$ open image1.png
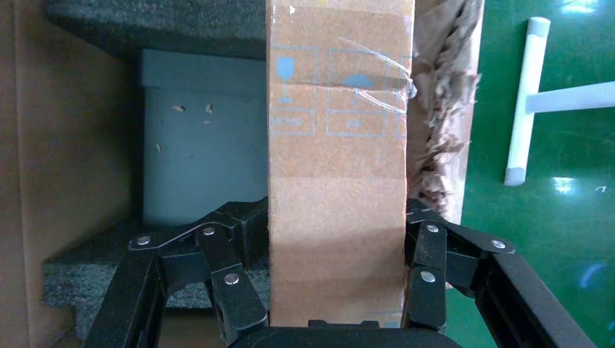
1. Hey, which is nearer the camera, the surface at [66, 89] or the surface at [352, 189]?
The surface at [352, 189]
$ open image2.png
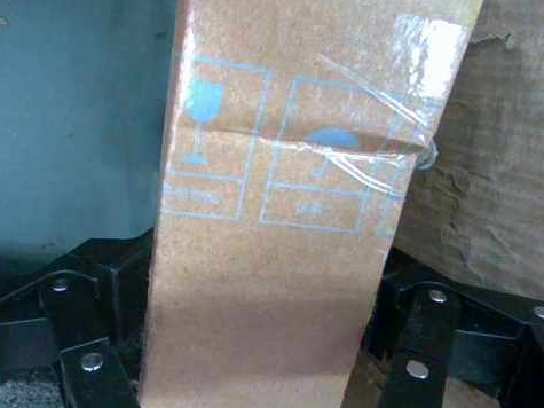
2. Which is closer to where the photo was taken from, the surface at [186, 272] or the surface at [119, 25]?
The surface at [186, 272]
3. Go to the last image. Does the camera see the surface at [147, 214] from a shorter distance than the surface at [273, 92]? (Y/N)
N
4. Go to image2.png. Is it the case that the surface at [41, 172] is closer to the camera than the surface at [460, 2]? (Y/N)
N
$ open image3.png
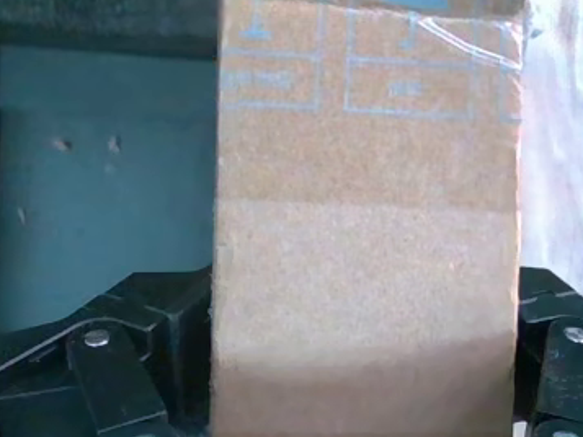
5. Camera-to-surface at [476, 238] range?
118 mm
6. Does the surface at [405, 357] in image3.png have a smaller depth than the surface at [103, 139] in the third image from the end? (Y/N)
Y
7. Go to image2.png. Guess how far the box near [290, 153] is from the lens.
106 mm
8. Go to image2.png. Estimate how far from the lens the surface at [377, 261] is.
120 mm
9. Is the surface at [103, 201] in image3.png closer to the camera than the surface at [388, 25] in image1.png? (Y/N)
N
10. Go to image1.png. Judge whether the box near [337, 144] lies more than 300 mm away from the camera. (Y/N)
N
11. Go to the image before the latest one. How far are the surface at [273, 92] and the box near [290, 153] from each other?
13 mm
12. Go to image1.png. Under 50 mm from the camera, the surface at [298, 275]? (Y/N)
N
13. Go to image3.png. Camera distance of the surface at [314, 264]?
117 mm
